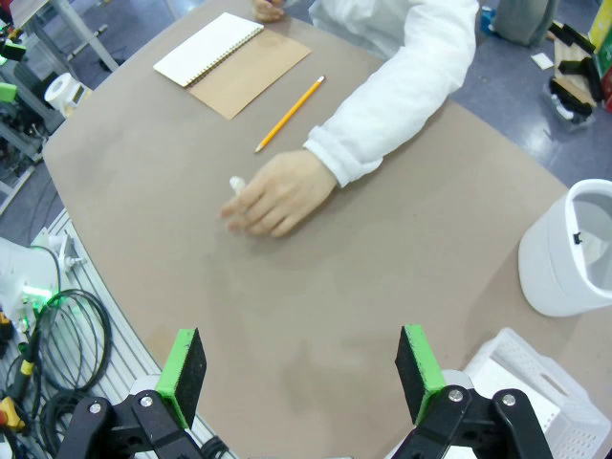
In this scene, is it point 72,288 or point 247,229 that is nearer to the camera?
point 247,229

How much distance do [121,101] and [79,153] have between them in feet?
0.458

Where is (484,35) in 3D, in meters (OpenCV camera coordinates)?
(1.084, -1.232, 1.675)

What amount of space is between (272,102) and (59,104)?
1734mm

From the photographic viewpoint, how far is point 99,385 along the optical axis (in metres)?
0.581

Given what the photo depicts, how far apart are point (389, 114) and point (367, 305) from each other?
24.1cm

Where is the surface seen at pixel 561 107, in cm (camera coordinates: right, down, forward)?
(128.7, -65.7, 133.0)

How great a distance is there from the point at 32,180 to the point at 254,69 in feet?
7.325

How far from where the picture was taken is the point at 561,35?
1561 millimetres

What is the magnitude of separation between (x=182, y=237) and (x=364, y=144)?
28.9 cm

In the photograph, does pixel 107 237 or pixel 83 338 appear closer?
pixel 107 237

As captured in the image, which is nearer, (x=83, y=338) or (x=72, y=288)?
(x=83, y=338)

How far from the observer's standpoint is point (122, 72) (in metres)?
0.662

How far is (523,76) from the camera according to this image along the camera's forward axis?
60.46 inches

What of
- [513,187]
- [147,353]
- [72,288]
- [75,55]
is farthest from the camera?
[75,55]

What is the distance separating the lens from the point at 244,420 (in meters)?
0.393

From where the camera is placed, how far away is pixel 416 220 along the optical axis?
0.446m

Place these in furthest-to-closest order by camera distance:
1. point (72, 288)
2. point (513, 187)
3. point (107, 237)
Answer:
point (72, 288) → point (107, 237) → point (513, 187)

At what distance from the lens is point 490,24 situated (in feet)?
5.355

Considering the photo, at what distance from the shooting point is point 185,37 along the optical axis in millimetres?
662

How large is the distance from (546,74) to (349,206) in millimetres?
1934

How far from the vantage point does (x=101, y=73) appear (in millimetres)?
2107

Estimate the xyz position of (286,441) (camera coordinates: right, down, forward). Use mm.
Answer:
(-25, 250, 378)
